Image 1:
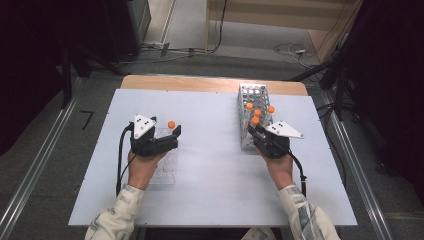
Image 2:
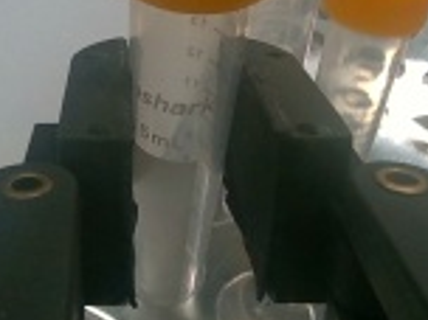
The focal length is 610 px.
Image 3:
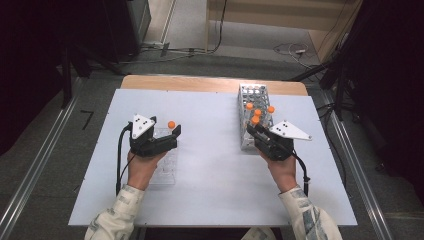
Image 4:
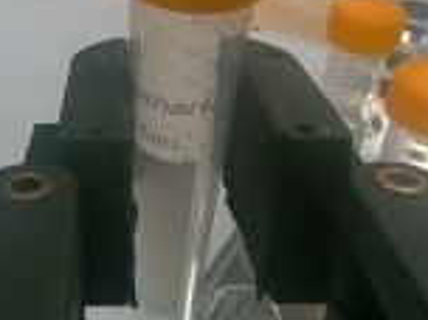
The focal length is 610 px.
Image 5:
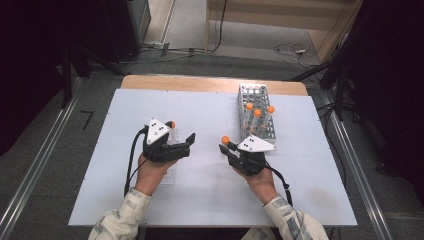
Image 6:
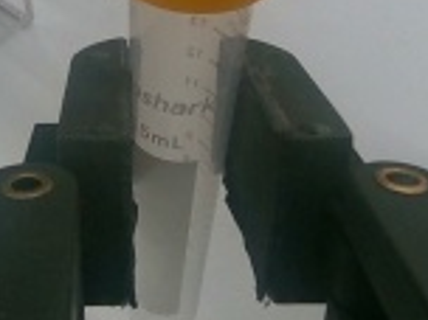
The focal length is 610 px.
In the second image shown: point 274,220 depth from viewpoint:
8.2 centimetres.
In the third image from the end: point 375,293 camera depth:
7.1 centimetres.
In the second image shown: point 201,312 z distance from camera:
12.7 centimetres.
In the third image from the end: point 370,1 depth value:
17.8 centimetres.
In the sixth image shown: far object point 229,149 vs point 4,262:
Point 229,149.
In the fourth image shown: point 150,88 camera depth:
8.0 centimetres.
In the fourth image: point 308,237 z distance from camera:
8.5 centimetres.
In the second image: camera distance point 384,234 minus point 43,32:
-23.1 centimetres.
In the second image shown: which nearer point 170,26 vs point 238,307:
Point 170,26.
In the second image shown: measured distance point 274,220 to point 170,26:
2.9 centimetres.
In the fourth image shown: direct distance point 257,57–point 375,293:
4.2 centimetres.
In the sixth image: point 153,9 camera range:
6.9 centimetres.
